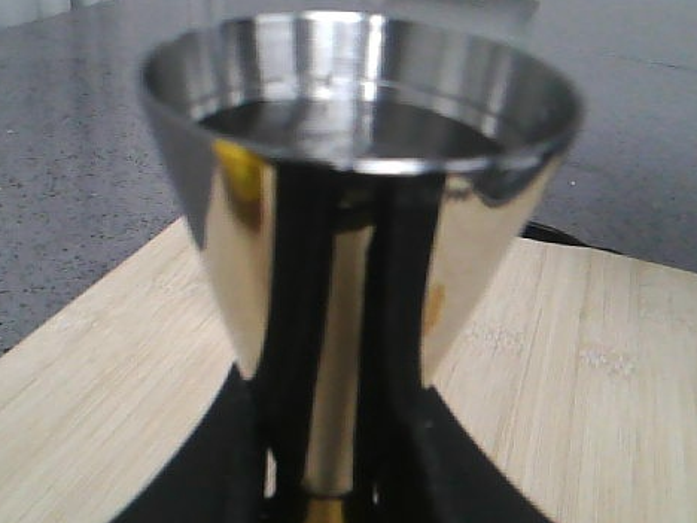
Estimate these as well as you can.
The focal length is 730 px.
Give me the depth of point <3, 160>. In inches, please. Estimated at 15.9 in.
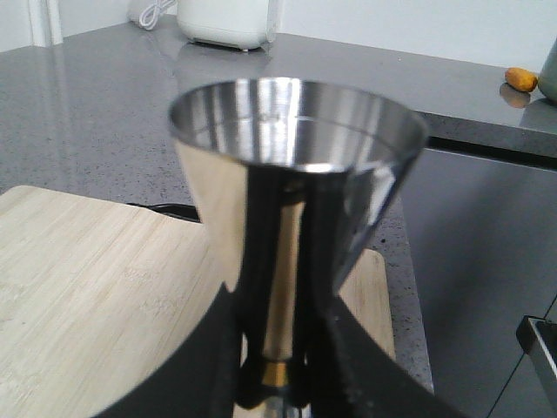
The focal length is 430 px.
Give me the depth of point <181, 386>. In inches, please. Estimated at 2.5 in.
